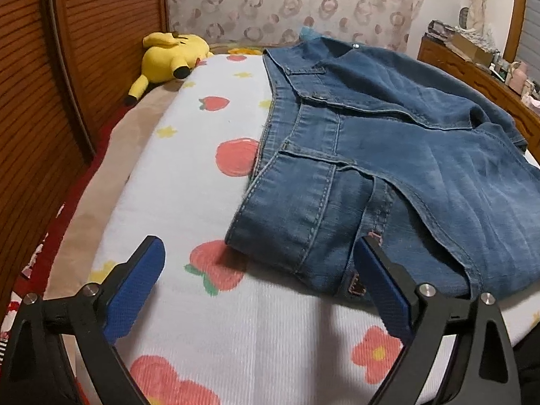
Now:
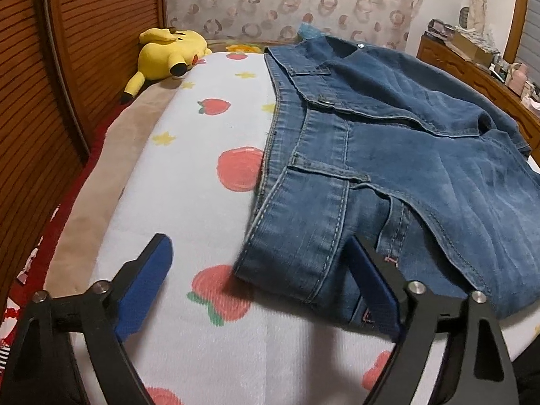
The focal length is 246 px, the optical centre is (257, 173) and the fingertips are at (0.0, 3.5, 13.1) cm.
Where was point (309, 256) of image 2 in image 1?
[294, 226]
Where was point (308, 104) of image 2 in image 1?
[302, 99]
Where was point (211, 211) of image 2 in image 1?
[209, 193]
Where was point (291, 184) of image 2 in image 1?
[281, 166]
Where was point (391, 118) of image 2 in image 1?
[382, 112]
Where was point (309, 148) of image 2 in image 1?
[302, 138]
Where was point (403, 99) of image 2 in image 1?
[395, 95]
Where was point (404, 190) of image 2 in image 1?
[388, 173]
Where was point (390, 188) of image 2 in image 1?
[375, 170]
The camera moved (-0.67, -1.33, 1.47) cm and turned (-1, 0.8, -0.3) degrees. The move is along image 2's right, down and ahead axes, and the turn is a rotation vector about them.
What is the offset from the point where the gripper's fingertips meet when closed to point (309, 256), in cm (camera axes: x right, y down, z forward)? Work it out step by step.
Same point in image 1: (294, 226)
Lens distortion: too large to triangulate
Depth by eye ~ 10.9 cm
Right of the camera ~ 2.4 cm
Down from the camera ~ 3.9 cm
Offset = (right, down, depth) - fingertips = (2.4, 3.9, 10.9) - (0.0, 3.5, 13.1) = (2.4, 0.4, -2.2) cm
Between the fingers? maybe
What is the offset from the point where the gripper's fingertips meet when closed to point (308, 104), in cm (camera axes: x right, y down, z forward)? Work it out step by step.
Same point in image 1: (302, 99)
Lens distortion: small
Corrected for the turn = (302, 99) rotated by (1, -0.8, 0.3) degrees = (299, 95)
Disparity in x = 299 - 308 = -9 px, too small to triangulate
Depth by eye ~ 24.3 cm
Right of the camera ~ 5.2 cm
Down from the camera ~ -7.2 cm
Offset = (right, down, depth) - fingertips = (5.2, -7.2, 24.3) - (0.0, 3.5, 13.1) = (5.2, -10.7, 11.2) cm
Between the fingers? no
